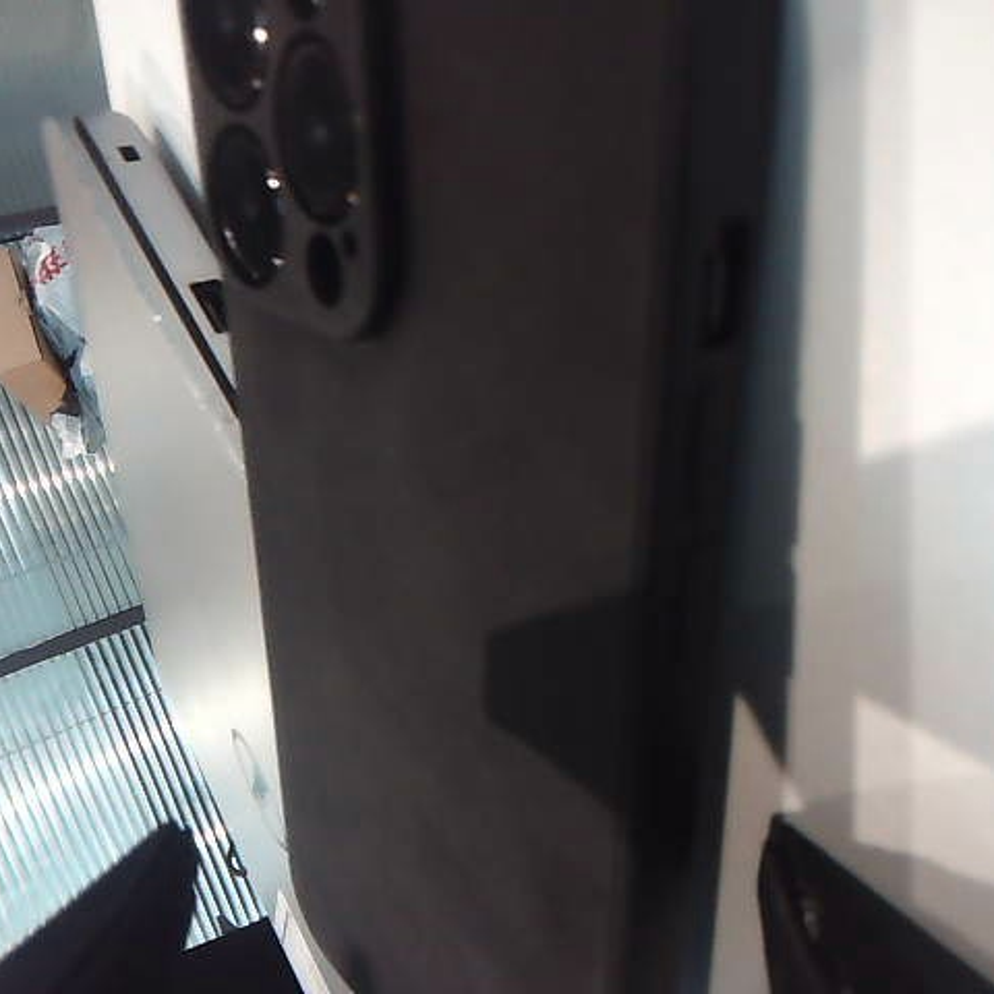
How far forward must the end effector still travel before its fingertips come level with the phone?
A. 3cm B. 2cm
B.
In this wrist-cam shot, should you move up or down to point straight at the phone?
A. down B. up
B.
